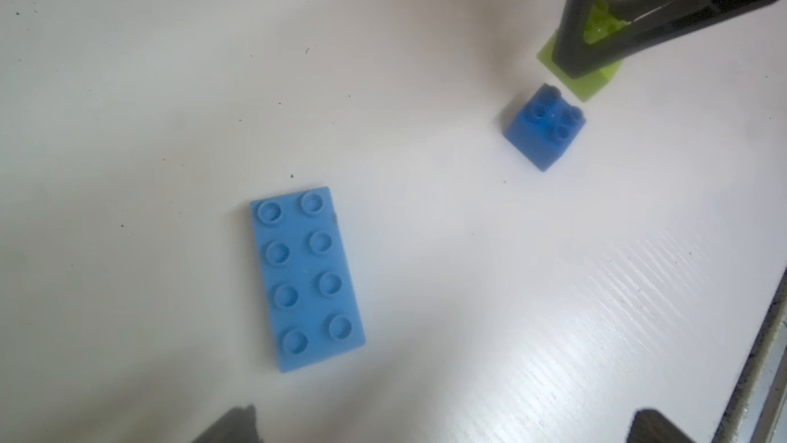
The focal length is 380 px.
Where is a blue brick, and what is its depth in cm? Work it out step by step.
Pixel: (300, 248)
Edges: (290, 195), (323, 359)
Span in pixels = √((323 - 290)² + (359 - 195)²) = 167 px
Actual span ≈ 6.2 cm
Distance = focal length · actual span / span in pixels = 380 · 6.2 / 167 = 14.1 cm
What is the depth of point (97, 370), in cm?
13.7
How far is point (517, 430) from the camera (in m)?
0.169
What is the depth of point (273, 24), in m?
0.201
